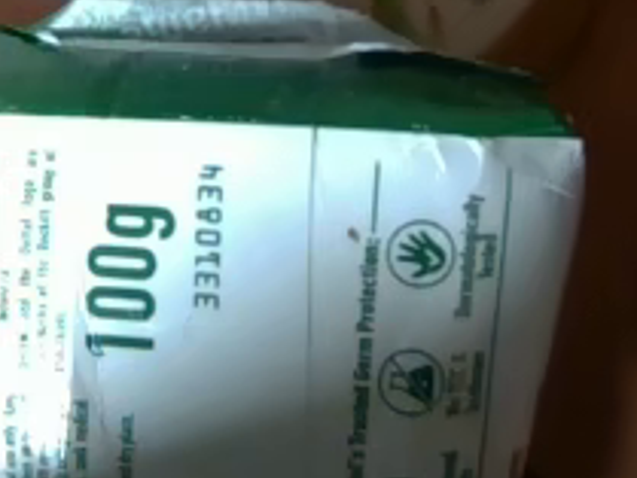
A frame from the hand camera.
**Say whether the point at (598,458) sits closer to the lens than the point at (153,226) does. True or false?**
False.

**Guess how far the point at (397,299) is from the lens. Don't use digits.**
Seven centimetres.

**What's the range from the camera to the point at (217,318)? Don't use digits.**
Seven centimetres.

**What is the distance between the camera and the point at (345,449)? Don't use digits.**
Seven centimetres.

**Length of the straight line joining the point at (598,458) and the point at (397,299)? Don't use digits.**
Nine centimetres.

